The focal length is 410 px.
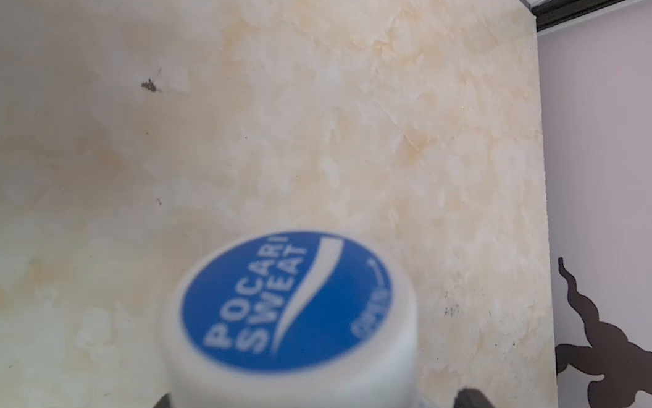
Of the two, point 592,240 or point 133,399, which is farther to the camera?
point 592,240

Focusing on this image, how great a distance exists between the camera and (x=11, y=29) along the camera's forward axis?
0.592 ft

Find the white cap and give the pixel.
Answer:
(289,330)

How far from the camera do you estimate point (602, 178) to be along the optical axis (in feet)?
2.031

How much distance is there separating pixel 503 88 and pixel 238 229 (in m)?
0.431

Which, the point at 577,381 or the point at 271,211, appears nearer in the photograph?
the point at 271,211

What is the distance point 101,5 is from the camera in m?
0.207

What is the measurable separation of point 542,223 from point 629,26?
1.017ft

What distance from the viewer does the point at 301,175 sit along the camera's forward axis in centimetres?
29.3

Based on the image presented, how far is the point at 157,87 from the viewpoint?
226mm

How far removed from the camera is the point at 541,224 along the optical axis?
1.922 feet

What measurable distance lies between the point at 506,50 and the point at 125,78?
20.02 inches

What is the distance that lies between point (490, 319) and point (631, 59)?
17.20 inches

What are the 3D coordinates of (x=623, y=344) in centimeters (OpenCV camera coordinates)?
(40.6, 17.7, 58.4)

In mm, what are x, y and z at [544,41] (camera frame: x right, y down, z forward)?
(370, -259, 698)

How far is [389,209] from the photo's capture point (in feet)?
1.172

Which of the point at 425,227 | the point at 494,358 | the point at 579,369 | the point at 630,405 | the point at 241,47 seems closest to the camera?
the point at 241,47

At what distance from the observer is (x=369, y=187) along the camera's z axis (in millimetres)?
342
